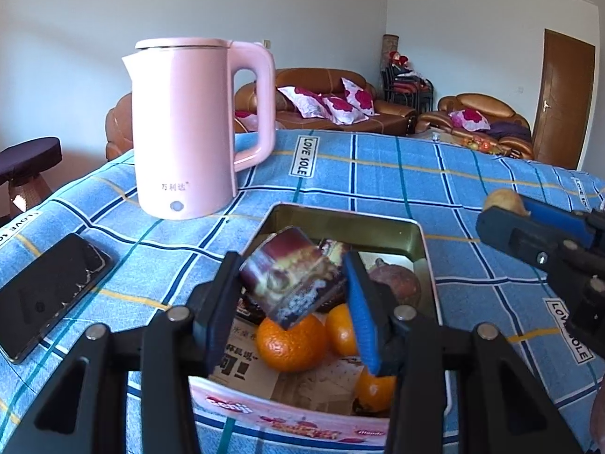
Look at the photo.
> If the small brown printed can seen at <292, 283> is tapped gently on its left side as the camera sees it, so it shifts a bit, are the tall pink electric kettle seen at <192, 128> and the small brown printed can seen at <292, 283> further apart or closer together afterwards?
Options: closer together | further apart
further apart
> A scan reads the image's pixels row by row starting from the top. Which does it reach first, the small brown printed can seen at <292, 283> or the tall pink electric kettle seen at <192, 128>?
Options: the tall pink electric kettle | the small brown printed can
the tall pink electric kettle
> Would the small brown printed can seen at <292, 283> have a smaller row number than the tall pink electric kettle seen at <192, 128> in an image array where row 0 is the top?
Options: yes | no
no
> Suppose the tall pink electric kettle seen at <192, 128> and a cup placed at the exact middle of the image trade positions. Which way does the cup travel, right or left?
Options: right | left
left
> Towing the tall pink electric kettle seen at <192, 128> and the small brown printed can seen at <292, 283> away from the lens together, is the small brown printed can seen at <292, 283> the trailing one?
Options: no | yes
yes
